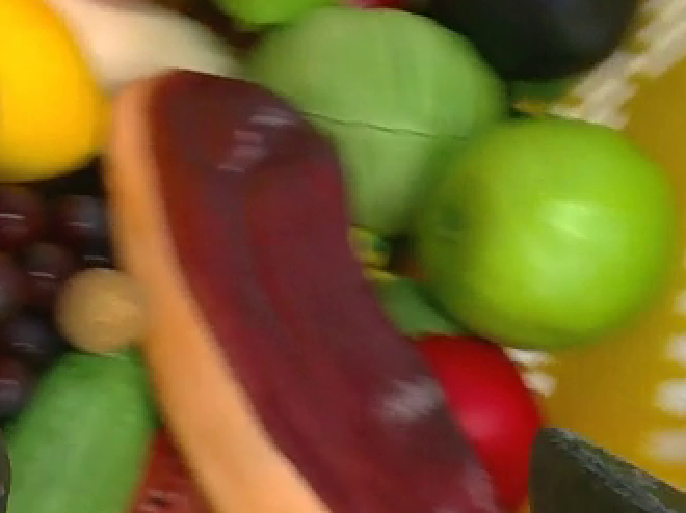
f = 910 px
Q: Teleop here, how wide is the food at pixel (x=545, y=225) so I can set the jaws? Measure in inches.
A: About 3 inches, judging by the image.
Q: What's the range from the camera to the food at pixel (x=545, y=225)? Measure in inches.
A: Approximately 11 inches.
